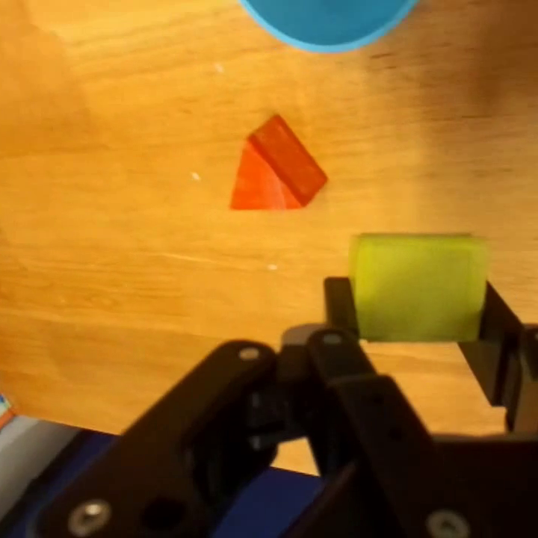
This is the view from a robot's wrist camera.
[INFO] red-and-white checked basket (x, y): not found
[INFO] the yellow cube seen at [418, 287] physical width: 0.036 m
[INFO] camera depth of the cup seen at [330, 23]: 0.227 m
